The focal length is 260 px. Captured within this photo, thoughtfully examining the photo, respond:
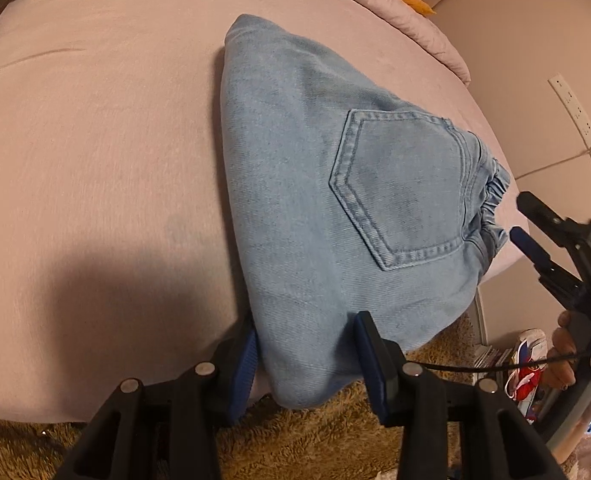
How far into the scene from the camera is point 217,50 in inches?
6.12

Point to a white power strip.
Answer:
(575, 116)

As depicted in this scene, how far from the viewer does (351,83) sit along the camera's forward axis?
153mm

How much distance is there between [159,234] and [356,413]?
0.786 feet

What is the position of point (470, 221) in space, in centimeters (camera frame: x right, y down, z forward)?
(13.7, -1.7, 17.5)

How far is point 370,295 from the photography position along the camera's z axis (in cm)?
13.1

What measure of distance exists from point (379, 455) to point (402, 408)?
243 mm

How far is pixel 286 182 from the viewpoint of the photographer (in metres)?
0.119

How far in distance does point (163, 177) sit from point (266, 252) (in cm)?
5.9

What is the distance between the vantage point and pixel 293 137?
0.430ft

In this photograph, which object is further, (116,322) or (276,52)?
(276,52)

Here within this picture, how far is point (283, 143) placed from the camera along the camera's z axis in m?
0.126

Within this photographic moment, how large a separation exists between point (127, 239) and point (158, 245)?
0.014 metres

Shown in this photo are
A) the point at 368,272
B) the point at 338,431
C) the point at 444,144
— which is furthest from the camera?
the point at 338,431

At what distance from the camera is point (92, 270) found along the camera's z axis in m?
0.080

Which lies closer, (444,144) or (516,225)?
(444,144)

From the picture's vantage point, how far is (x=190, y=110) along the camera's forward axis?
0.127 metres

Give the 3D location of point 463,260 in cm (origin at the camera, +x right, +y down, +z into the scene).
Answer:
(12.2, 1.3, 16.4)
